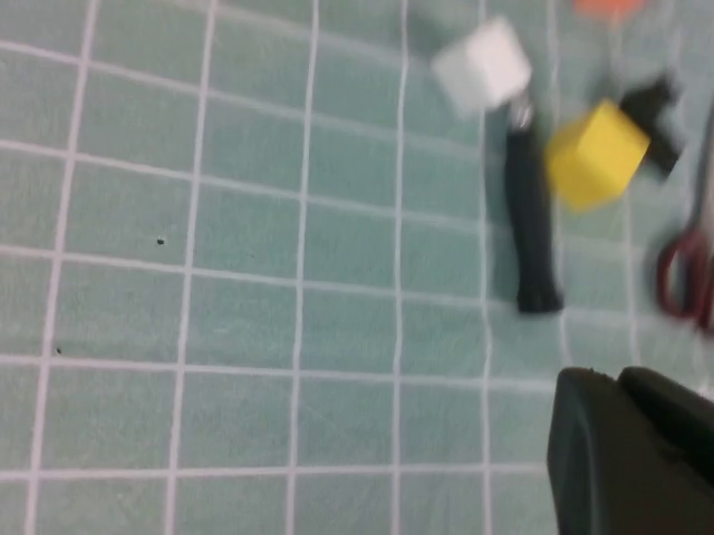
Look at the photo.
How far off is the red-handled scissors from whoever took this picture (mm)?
397mm
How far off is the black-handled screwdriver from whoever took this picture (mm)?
336mm
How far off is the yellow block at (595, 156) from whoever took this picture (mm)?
345mm
